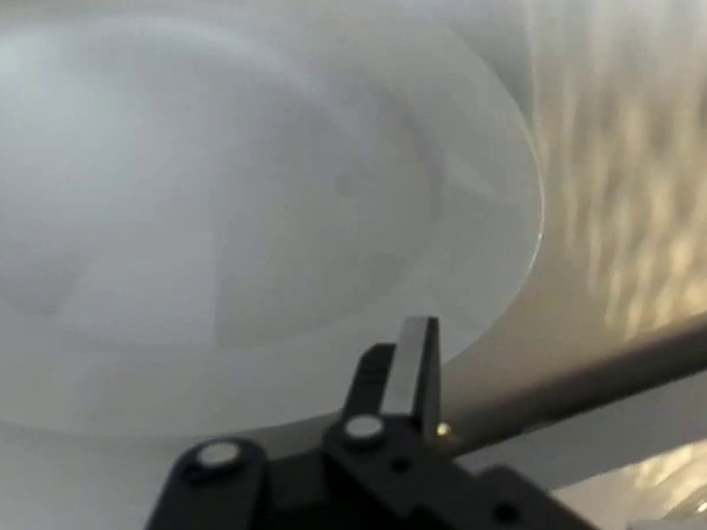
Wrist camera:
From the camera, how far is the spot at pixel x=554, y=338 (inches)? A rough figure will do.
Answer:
12 in
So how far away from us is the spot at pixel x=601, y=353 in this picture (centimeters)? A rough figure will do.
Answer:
31 cm
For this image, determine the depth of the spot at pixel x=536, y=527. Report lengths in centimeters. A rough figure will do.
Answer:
9 cm
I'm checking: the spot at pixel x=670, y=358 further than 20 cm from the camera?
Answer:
yes
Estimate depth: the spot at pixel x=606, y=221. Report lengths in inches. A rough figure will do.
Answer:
10 in
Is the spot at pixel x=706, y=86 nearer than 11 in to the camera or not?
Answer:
yes
